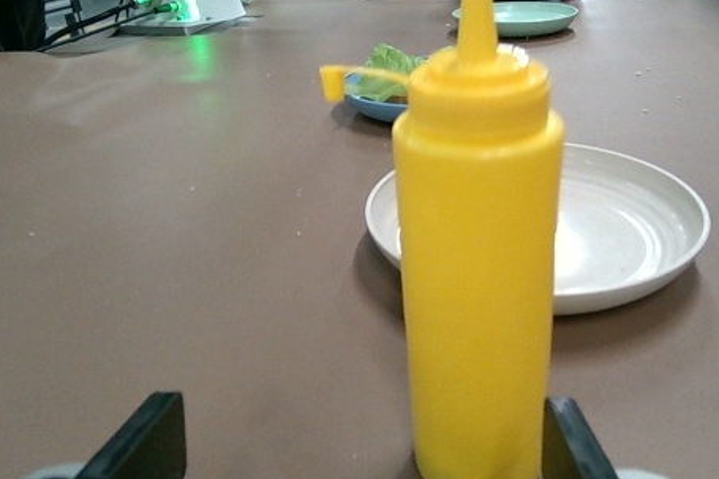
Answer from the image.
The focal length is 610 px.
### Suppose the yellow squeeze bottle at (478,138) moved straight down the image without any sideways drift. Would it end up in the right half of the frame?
yes

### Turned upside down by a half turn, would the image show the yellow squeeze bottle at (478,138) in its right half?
no

